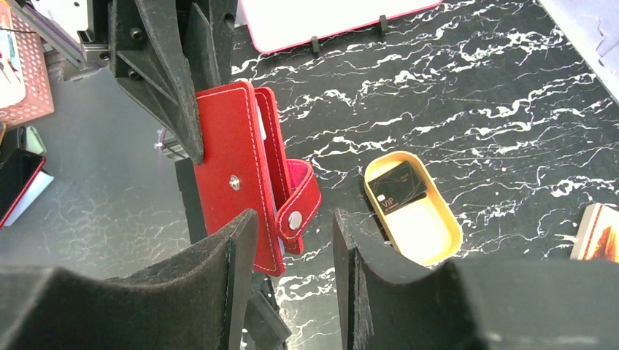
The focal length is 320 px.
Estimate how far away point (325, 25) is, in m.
0.663
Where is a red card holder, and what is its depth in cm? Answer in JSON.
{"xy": [248, 178], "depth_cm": 16.7}
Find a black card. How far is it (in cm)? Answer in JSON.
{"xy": [398, 187], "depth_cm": 53.1}
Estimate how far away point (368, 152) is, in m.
0.591
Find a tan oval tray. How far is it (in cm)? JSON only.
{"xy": [422, 226], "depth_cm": 52.8}
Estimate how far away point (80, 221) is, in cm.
59.6
